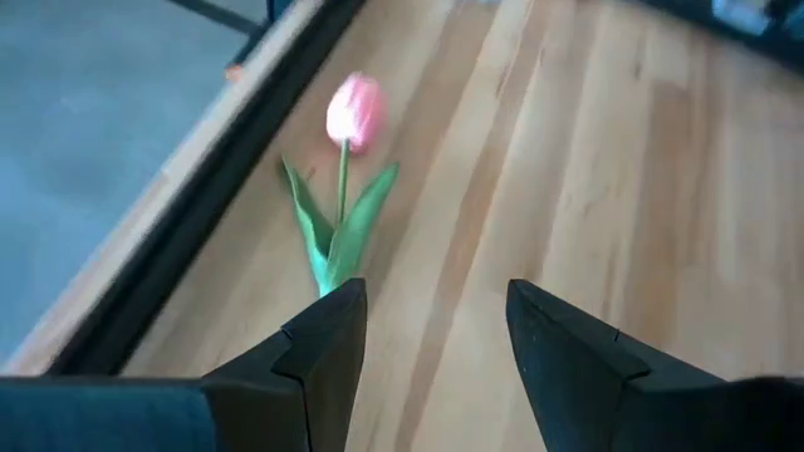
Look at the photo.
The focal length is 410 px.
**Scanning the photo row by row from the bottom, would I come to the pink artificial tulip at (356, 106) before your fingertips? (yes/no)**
no

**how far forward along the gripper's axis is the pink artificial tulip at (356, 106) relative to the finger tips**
about 15 cm

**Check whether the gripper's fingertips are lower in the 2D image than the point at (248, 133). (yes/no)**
yes

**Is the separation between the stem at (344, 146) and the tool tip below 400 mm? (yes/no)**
yes

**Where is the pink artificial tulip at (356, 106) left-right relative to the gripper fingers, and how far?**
left 4 cm

